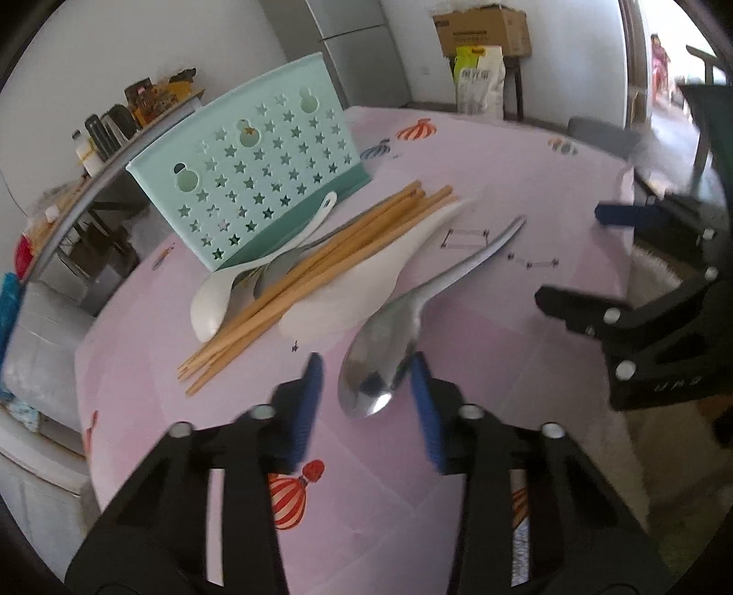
> I'd like the distance from the camera to the teal holder near [257, 183].
0.209 meters
> pixel [461, 270] vs the metal spoon near [390, 348], which is further away
pixel [461, 270]
> How far into the scene is pixel [417, 283], counting from the camera?
0.175 meters
> pixel [429, 106] further than 2.7 meters from cam
no
> If I drew a straight line from pixel [308, 419] to pixel [429, 106], how long would it be?
2.276 meters
> Would you say pixel [167, 344] sits under 0.1 meters away from the camera?
no
